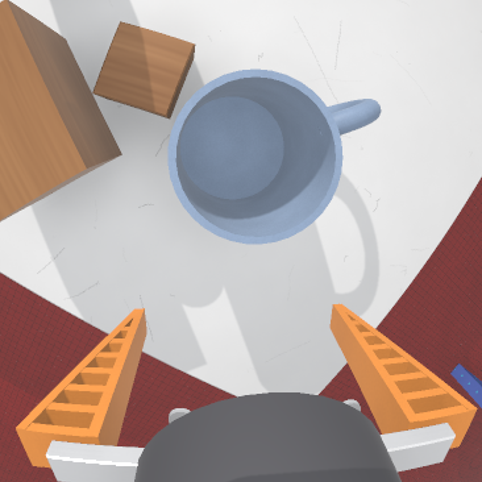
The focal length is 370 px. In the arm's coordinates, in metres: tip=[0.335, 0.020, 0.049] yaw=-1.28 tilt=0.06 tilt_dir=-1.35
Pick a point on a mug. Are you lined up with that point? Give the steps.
Mug: at (260, 154)
Where the gripper would land: (220, 249)
Error right in the picture ≈ 0.023 m
Error up in the picture ≈ 0.059 m
Picture right, in the arm's axes = (cos(yaw), sin(yaw)) = (cos(-1.28), sin(-1.28)) = (0.287, -0.958)
Picture up, in the arm's axes = (-sin(yaw), cos(yaw)) = (0.958, 0.287)
Move = error right * picture right + error up * picture up = 0.023 * (0.287, -0.958) + 0.059 * (0.958, 0.287) = (0.063, -0.005) m
Target = tip + move = (0.335, 0.020) + (0.063, -0.005) = (0.398, 0.015) m
Distance to move = sqrt(0.063^2 + (-0.005)^2) = 0.063 m
Lined up (within 0.02 m)? 0.063 >= 0.02, so no
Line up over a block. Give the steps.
Block: at (145, 69)
Where the gripper would land: (220, 249)
Error right in the picture ≈ -0.038 m
Error up in the picture ≈ 0.104 m
Picture right, in the arm's axes = (cos(yaw), sin(yaw)) = (cos(-1.28), sin(-1.28)) = (0.287, -0.958)
Picture up, in the arm's axes = (-sin(yaw), cos(yaw)) = (0.958, 0.287)
Move = error right * picture right + error up * picture up = -0.038 * (0.287, -0.958) + 0.104 * (0.958, 0.287) = (0.089, 0.066) m
Target = tip + move = (0.335, 0.020) + (0.089, 0.066) = (0.424, 0.086) m
Distance to move = sqrt(0.089^2 + 0.066^2) = 0.111 m
Lined up before moving (within 0.02 m)? 0.111 >= 0.02, so no
